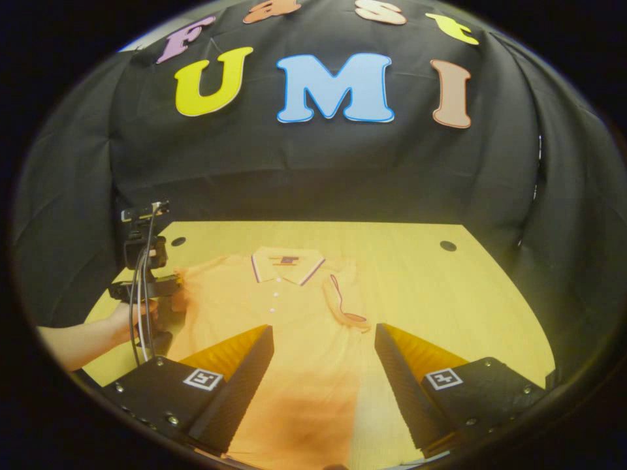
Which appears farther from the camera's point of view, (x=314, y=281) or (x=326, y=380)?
(x=314, y=281)

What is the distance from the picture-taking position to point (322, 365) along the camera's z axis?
0.266 m

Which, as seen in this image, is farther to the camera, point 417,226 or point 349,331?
point 417,226

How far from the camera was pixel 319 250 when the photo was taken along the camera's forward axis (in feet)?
1.745

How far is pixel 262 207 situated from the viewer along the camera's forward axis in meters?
0.699

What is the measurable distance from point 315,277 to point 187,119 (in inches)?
29.41

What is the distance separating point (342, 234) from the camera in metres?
0.600

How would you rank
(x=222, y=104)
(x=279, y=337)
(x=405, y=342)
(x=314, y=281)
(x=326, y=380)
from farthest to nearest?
(x=222, y=104)
(x=314, y=281)
(x=279, y=337)
(x=326, y=380)
(x=405, y=342)

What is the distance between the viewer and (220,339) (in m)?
0.301

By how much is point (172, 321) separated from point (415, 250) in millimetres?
626

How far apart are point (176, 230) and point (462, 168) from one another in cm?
103.8

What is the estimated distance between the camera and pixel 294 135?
0.572 m

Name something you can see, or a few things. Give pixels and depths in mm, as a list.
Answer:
- shirt (292, 313): 362 mm

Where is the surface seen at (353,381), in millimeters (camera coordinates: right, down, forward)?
(57, 253, 239)

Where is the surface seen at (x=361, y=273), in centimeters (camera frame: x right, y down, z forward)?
(10.8, 9.9, 45.4)

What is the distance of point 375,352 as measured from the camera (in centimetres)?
28.5

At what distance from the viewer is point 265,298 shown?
39.3 cm

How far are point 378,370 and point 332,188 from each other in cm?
57.0
